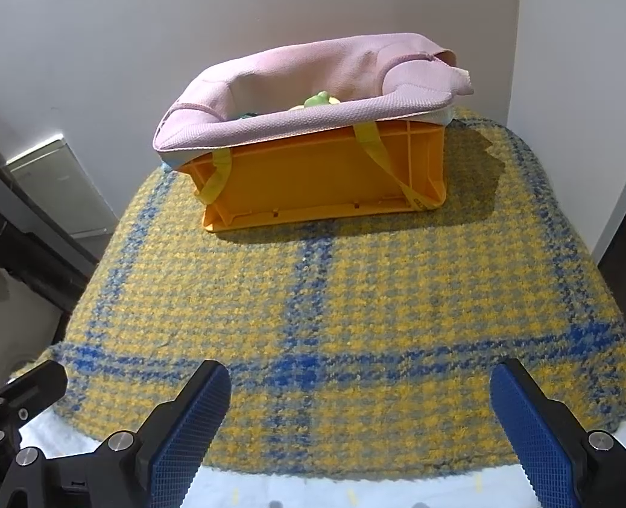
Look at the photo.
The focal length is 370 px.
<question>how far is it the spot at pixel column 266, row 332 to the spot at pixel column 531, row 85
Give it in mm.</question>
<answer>475 millimetres</answer>
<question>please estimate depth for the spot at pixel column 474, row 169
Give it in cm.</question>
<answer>43.1 centimetres</answer>
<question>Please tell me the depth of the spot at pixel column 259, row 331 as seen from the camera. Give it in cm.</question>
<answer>33.8 centimetres</answer>
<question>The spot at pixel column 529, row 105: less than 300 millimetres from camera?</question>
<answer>no</answer>
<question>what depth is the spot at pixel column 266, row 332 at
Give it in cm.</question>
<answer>33.7 centimetres</answer>
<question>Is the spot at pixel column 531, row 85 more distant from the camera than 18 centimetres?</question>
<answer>yes</answer>
